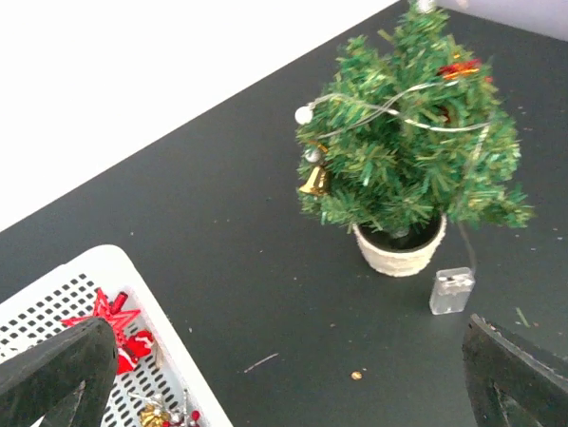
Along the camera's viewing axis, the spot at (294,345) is 17 inches out.
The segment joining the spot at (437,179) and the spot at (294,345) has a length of 10 inches.
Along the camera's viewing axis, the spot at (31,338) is 17 inches out.
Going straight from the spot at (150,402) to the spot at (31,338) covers 6 inches.
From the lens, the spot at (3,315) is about 16 inches away.
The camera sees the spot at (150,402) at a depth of 16 inches.
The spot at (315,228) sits 21 inches from the camera.
